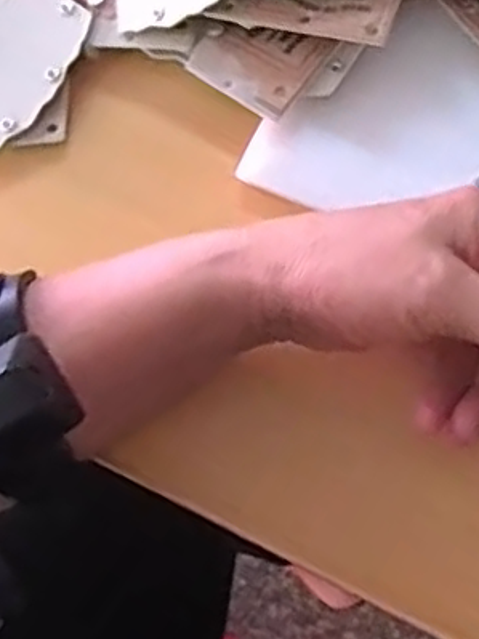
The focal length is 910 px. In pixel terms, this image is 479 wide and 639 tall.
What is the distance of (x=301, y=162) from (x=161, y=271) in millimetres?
97

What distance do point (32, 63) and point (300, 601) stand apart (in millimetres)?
774

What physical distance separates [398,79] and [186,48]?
0.097 metres

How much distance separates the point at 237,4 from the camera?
38.4cm

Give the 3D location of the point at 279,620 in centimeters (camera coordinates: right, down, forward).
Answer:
(4.7, 32.3, 104.0)

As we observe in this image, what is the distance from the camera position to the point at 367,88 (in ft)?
1.260

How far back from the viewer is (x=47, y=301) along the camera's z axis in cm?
33.3

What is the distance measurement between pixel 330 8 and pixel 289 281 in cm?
13.9

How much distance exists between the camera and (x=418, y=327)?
0.296m

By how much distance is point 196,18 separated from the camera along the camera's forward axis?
1.308 feet

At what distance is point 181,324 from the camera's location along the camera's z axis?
32.3 centimetres

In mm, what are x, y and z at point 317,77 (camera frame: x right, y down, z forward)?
(34, -106, 388)

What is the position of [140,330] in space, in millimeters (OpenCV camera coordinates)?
(-34, 3, 324)

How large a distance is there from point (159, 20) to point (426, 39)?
0.120 meters

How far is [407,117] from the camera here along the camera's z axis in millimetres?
379

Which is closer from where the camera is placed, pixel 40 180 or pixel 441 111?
pixel 441 111

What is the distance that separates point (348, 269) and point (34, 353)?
10.4 centimetres

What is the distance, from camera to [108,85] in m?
0.418

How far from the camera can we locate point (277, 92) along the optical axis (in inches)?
15.25
